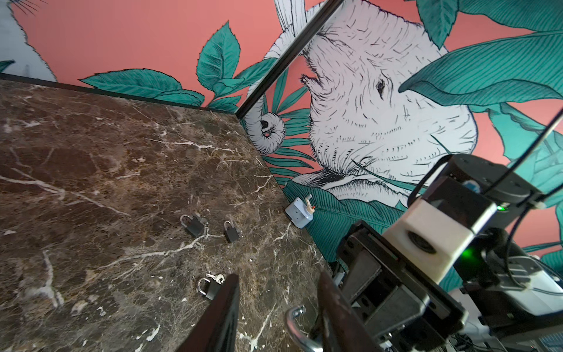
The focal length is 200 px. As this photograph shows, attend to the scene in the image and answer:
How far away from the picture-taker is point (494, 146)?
53.8cm

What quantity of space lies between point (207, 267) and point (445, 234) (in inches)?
15.92

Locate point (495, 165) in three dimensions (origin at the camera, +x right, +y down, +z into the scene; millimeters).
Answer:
(227, -4, 203)

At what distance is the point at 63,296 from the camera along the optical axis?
0.25 metres

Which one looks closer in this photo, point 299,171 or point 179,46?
point 179,46

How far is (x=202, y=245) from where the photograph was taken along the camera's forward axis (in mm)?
420

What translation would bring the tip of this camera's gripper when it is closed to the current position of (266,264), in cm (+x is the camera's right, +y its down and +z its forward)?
(-2.4, 18.2, 42.5)

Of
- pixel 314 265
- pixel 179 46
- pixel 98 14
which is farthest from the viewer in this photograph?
pixel 314 265

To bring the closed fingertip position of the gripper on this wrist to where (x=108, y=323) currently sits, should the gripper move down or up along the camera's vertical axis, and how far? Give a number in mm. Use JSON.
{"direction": "down", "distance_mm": 142}

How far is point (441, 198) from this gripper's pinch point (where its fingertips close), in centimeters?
11.4

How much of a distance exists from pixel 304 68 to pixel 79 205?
74.7 cm

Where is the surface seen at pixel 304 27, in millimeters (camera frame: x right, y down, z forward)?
(108, -487, 725)

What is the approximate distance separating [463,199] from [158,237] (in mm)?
427

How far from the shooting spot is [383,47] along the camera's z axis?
634 millimetres

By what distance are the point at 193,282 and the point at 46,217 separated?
0.768 ft

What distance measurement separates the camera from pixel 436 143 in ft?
1.96

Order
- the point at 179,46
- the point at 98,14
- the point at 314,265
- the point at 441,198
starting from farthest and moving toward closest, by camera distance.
the point at 314,265, the point at 179,46, the point at 98,14, the point at 441,198

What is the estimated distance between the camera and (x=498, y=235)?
7.86 inches

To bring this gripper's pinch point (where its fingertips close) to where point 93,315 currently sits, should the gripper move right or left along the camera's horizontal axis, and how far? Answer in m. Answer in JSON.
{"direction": "left", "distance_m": 0.239}

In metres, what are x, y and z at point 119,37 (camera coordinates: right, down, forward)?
(-0.332, -0.262, 0.419)

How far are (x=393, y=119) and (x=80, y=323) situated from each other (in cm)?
81.6

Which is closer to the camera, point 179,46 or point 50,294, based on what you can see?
point 50,294

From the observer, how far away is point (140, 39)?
0.45 meters

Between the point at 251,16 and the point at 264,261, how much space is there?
0.64 metres

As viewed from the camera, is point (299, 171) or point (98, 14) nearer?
point (98, 14)

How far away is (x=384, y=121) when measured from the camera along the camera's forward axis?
656 millimetres

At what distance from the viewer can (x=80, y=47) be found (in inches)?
15.43
